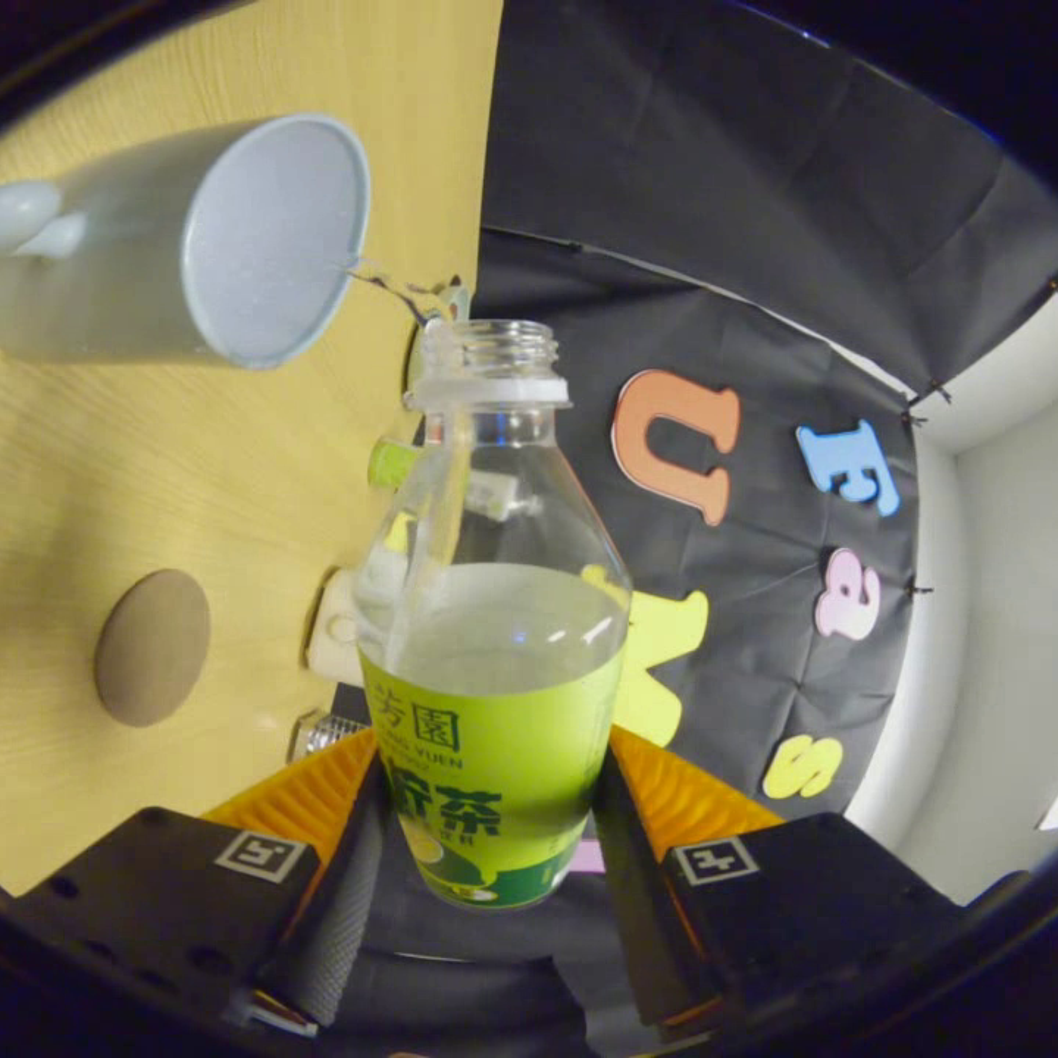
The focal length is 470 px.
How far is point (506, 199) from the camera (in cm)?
79.1
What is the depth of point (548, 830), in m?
0.102
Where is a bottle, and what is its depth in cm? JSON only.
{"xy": [491, 592], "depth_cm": 8.8}
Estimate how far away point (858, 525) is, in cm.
91.4
